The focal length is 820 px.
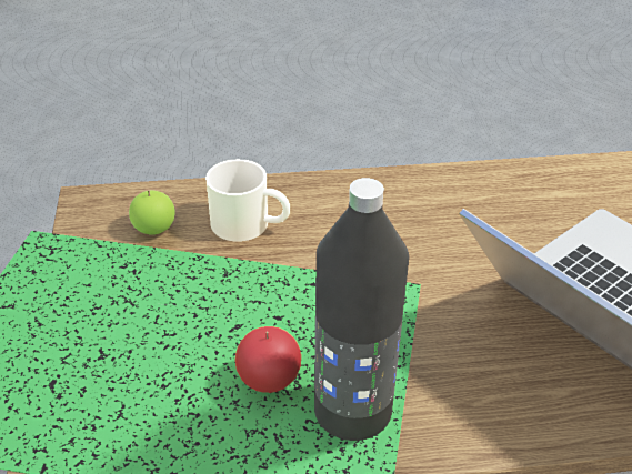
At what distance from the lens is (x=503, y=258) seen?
0.95 meters

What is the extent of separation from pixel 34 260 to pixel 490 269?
2.007ft

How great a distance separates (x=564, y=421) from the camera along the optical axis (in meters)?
0.92

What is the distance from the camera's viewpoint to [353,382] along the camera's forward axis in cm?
83.0

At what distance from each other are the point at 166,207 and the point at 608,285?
597mm

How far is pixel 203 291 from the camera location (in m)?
1.07

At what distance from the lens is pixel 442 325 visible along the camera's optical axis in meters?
1.03

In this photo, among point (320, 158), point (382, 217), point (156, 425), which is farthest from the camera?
point (320, 158)

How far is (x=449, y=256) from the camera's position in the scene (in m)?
1.12

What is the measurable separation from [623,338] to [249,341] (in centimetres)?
40.2

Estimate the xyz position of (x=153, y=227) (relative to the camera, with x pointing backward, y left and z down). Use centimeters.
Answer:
(-112.3, 22.0, -1.4)

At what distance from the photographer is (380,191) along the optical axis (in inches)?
28.40

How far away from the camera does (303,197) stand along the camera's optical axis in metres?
1.22

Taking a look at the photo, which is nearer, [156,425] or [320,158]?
[156,425]

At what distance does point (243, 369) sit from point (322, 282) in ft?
0.64

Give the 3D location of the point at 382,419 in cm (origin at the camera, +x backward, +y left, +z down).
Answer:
(-88.8, -7.2, 19.7)

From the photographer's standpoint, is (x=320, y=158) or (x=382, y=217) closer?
(x=382, y=217)
